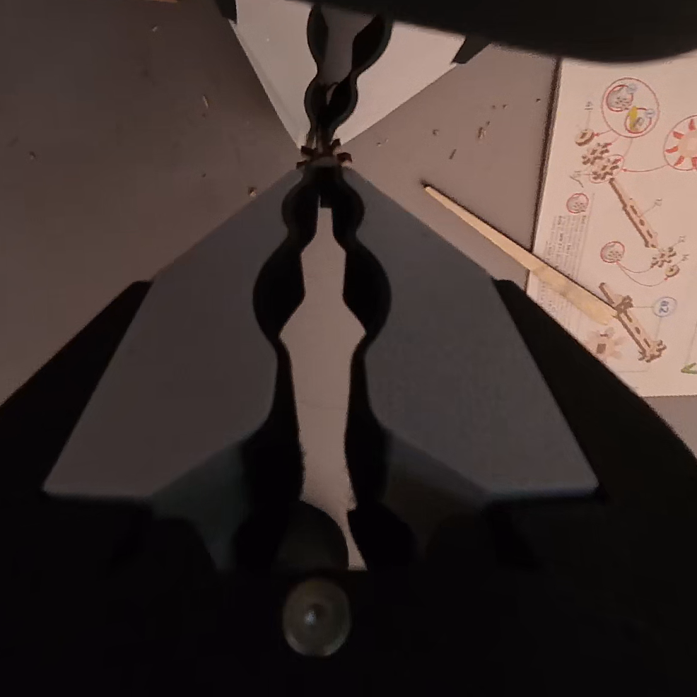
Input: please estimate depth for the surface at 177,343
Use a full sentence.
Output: From where the picture was taken, the surface at 177,343 is about 8.4 cm away.
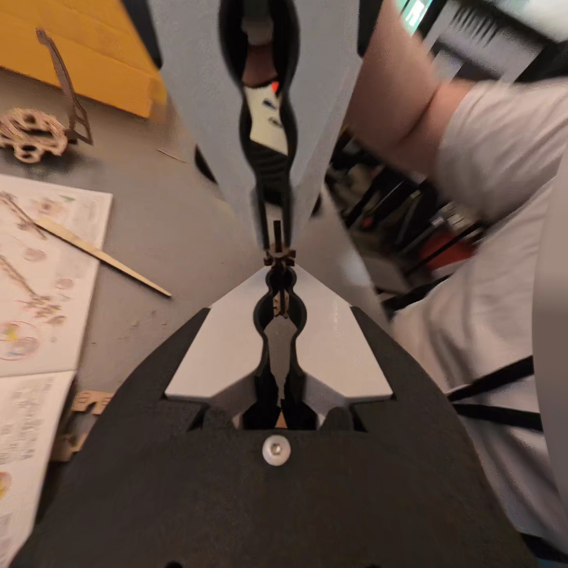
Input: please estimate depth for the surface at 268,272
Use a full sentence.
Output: From where the picture was taken, the surface at 268,272 is about 11.8 cm away.
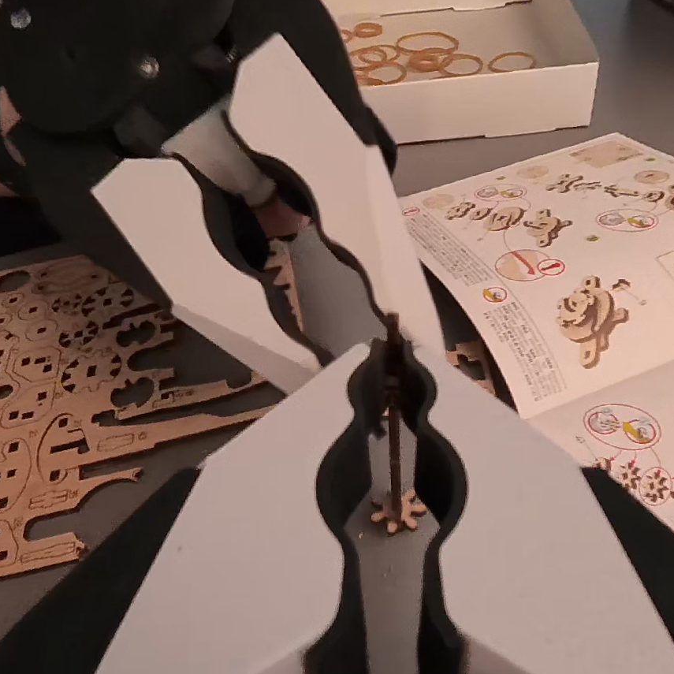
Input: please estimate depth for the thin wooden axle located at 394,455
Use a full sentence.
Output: From where the picture was taken, the thin wooden axle located at 394,455 is about 16.3 cm away.
